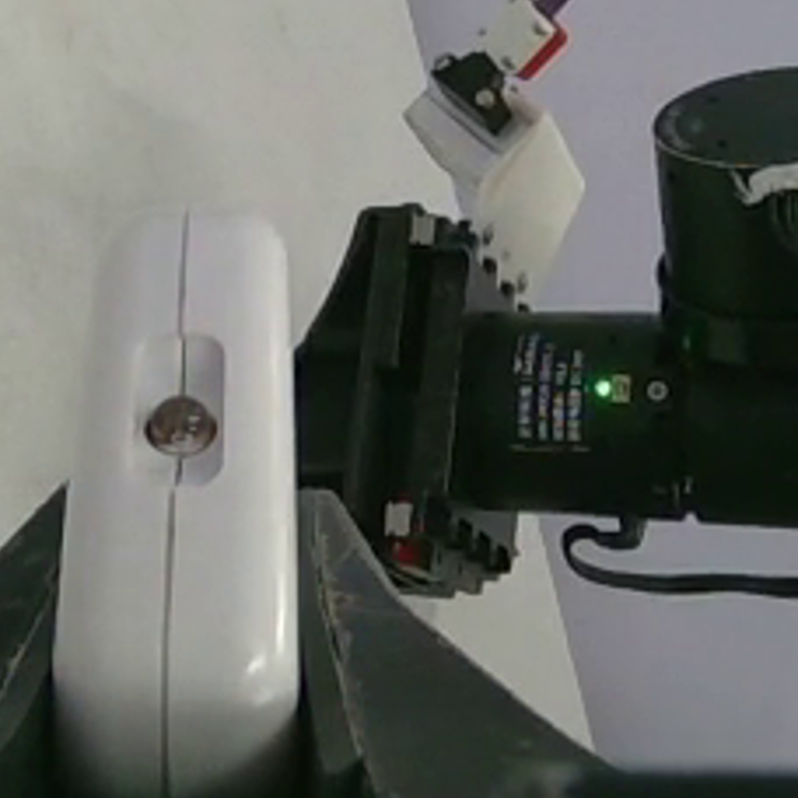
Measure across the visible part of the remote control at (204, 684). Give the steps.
True size ≈ 1.6 cm
Edge pixels: (54, 684), (299, 684)
Apparent size = 299 − 54 = 245 px
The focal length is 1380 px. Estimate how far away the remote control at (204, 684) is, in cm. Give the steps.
Distance = focal length × true size / apparent size = 1380 × 1.6 / 245 = 9.0 cm
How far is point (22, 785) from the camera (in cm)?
7.0
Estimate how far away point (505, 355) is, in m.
0.369
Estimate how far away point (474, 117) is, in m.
0.401
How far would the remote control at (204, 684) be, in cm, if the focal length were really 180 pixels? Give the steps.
Distance = focal length × true size / apparent size = 180 × 1.6 / 245 = 1.2 cm
